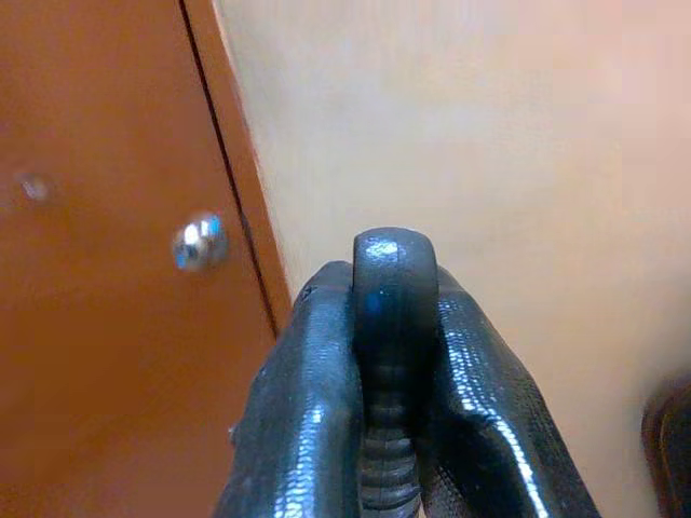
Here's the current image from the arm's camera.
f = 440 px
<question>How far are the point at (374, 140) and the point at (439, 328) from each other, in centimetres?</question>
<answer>around 46.7 centimetres</answer>
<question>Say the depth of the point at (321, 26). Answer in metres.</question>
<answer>around 0.485 metres</answer>
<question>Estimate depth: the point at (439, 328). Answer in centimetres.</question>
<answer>around 6.9 centimetres</answer>
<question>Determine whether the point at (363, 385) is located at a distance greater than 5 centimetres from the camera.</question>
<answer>yes</answer>
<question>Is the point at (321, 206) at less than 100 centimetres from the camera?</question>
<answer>yes</answer>
